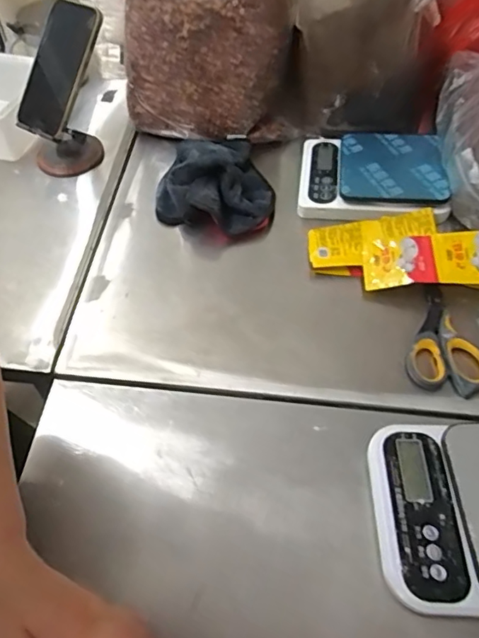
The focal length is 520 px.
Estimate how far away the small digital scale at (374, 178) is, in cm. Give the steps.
Opposite edges: (299, 182), (451, 188)
Actual size across the line of sight ~ 18.7 cm
Apparent size = sqrt((451 - 299)**2 + (188 - 182)**2) = 152 px
Depth = focal length * actual size / apparent size = 520 * 18.7 / 152 = 64.0 cm
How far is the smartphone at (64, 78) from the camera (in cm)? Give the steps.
Opposite edges: (81, 3), (38, 136)
Actual size across the line of sight ~ 17.5 cm
Apparent size = sqrt((81 - 38)**2 + (136 - 3)**2) = 140 px
Depth = focal length * actual size / apparent size = 520 * 17.5 / 140 = 65.0 cm
